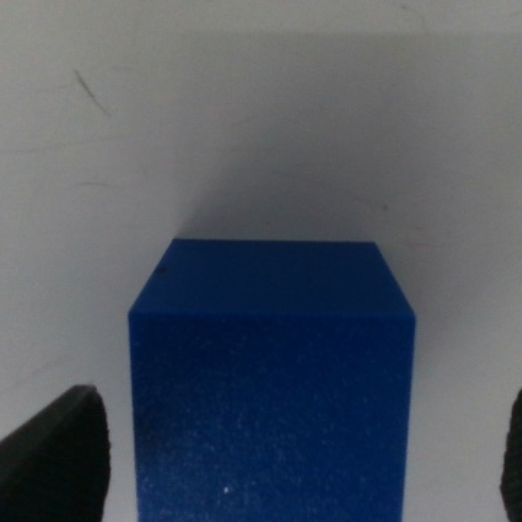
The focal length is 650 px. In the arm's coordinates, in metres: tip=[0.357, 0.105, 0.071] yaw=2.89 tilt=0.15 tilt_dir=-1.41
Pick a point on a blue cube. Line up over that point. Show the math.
Blue cube: pixel (270, 321)
Spot straight below the gripper: (309, 423)
Gap right in the image ≈ -0.007 m
Gap up in the image ≈ 0.021 m
Image right, in the arm's axes = (cos(yaw), sin(yaw)) = (cos(2.89), sin(2.89)) = (-0.969, 0.249)
Image up, in the arm's axes = (-sin(yaw), cos(yaw)) = (-0.249, -0.969)
Move = gap right × image right + gap up × image up = -0.007 × (-0.969, 0.249) + 0.021 × (-0.249, -0.969) = (0.002, -0.022) m
Goal = tip + move = (0.357, 0.105) + (0.002, -0.022) = (0.359, 0.083) m
Length of the move = √(0.002² + (-0.022)²) = 0.022 m
Lined up before moving (within 0.02 m)? 0.022 ≥ 0.02, so no
